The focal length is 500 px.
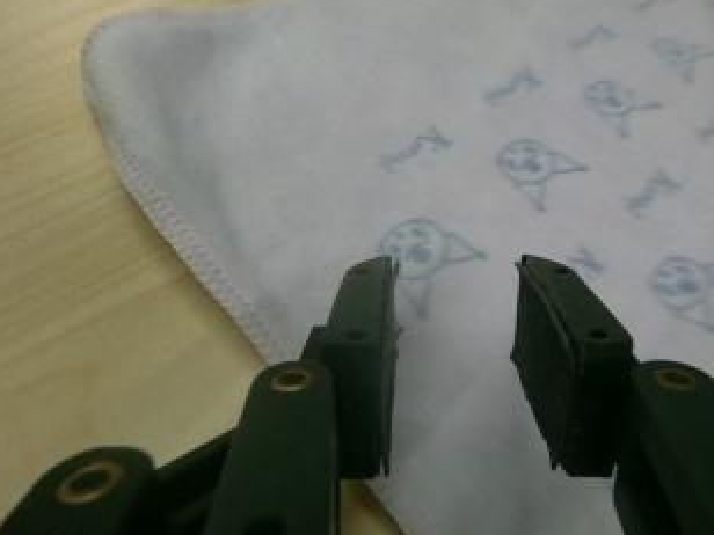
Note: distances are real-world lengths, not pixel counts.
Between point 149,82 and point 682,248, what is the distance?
6.72 inches

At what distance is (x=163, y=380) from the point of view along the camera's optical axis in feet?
0.410

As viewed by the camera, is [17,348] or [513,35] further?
[513,35]

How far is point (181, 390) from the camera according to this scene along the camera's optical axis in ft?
0.408

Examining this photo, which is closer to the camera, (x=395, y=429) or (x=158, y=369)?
(x=395, y=429)

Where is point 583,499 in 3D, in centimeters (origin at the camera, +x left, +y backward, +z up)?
(-4.6, -9.8, -4.7)

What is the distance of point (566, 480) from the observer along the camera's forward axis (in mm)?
100

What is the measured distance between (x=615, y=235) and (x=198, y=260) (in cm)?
12.6

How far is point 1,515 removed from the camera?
11.1 centimetres

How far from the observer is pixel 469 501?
0.096 m

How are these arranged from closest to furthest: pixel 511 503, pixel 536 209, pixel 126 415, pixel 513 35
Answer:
pixel 511 503
pixel 126 415
pixel 536 209
pixel 513 35

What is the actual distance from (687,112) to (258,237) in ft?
0.574

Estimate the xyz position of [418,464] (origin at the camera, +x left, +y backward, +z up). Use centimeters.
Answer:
(-1.2, -9.9, -3.9)

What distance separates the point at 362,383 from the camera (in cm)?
7.4

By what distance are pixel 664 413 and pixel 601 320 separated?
0.020 metres

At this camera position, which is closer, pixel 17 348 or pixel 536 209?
pixel 17 348

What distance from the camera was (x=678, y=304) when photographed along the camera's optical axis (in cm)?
13.9

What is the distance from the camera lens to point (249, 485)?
0.172ft

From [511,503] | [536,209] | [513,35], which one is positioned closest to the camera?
[511,503]

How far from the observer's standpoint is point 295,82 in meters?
0.172

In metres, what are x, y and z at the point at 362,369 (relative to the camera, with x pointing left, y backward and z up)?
(-0.001, -0.074, -0.015)

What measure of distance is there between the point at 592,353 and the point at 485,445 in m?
0.042

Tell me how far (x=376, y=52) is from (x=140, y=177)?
10.0 cm
